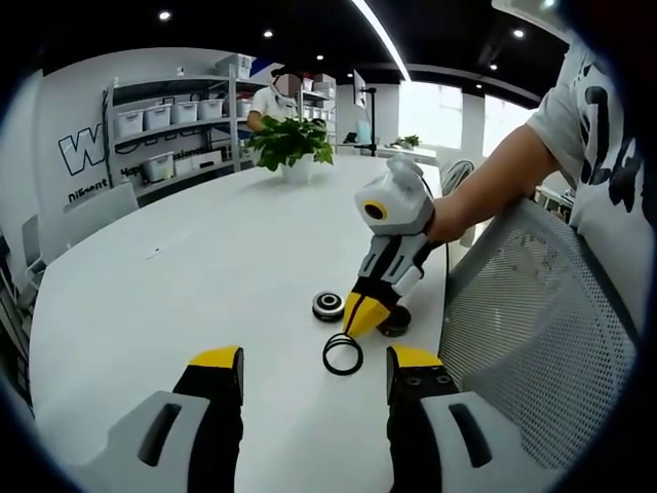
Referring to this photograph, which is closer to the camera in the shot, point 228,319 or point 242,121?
point 228,319

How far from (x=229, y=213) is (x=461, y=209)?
606mm

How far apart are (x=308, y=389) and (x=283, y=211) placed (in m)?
0.499

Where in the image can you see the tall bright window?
(431, 108)

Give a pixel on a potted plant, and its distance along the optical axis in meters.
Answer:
(293,149), 0.812 meters

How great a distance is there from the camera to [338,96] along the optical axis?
4.659 metres

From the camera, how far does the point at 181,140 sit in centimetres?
205.8

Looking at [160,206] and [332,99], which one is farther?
[332,99]

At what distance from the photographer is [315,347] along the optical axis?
23.2cm

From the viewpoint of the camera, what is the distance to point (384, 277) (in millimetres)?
222

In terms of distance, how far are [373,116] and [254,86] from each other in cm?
178.7

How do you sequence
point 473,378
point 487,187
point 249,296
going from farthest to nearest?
point 249,296, point 487,187, point 473,378

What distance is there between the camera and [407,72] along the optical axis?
333.6 centimetres

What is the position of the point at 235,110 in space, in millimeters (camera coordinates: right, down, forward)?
(-1038, -1643, 2007)

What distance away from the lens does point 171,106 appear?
1.407 m

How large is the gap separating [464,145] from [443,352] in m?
5.612

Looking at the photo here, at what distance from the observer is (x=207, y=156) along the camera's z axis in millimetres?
2191

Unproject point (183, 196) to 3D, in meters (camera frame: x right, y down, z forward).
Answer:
(-0.674, -0.259, 0.861)

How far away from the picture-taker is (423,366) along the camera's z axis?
83 millimetres
